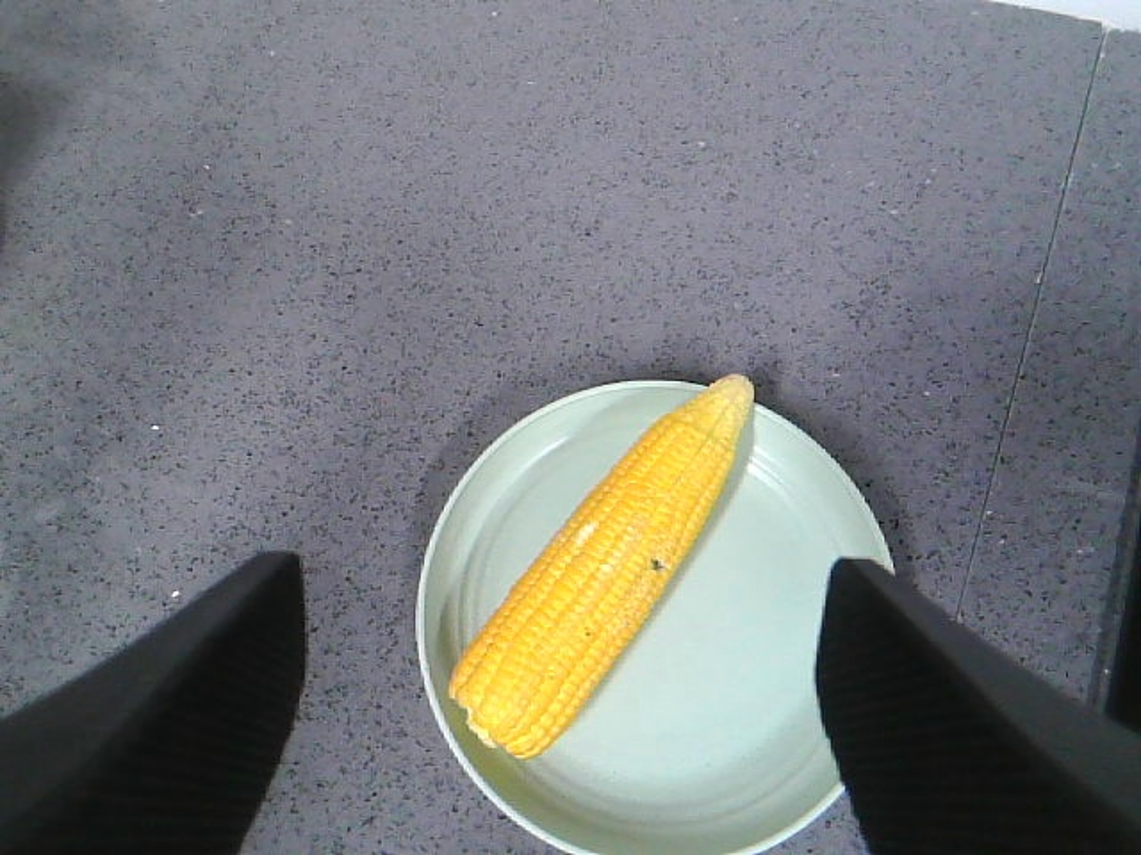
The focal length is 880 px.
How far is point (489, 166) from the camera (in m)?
0.490
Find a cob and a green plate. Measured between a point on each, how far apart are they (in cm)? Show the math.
Cob: at (548, 645), depth ≈ 33.5 cm
Green plate: at (696, 756), depth ≈ 35.4 cm
Offset in the image plane ≈ 7.6 cm
Depth offset = 35.4 − 33.5 = 1.9 cm
Total distance = √(offset in the image plane² + depth offset²) = √(7.6² + 1.9²) = 7.8 cm
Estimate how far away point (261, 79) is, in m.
0.534
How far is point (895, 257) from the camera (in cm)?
44.2
